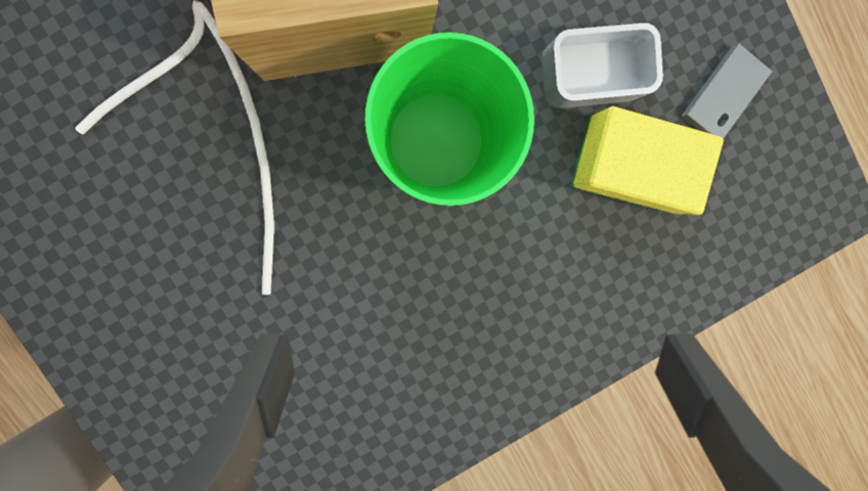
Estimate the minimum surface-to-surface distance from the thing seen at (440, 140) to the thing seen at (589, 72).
4.7cm.
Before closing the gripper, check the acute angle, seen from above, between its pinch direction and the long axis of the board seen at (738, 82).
54 degrees.
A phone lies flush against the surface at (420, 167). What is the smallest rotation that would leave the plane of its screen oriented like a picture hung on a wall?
90 degrees.
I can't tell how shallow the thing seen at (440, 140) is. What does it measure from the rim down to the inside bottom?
9.1cm.
